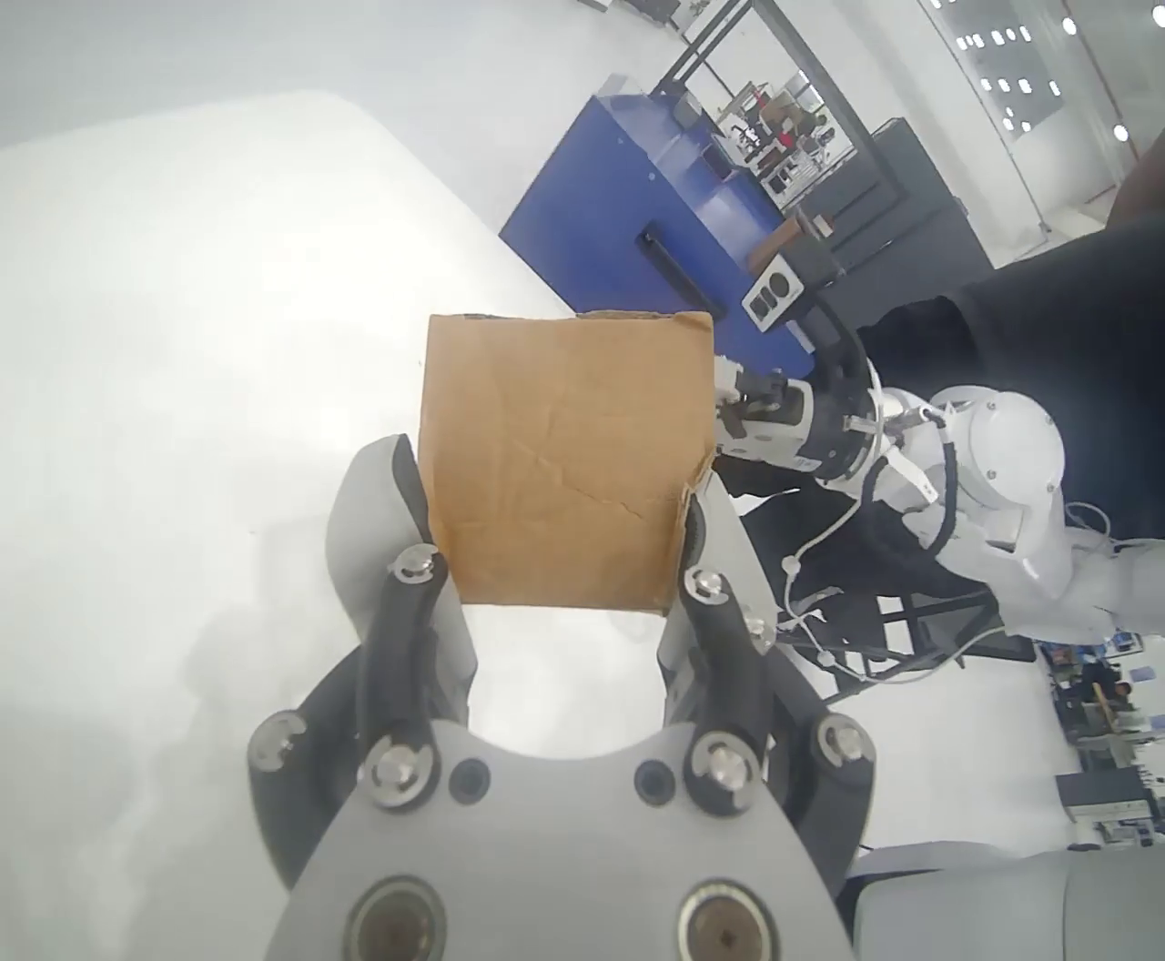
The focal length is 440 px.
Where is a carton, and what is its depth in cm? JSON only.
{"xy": [566, 455], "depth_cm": 11.8}
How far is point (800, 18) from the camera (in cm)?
468.5
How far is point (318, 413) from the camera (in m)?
0.272
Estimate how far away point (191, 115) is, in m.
0.294
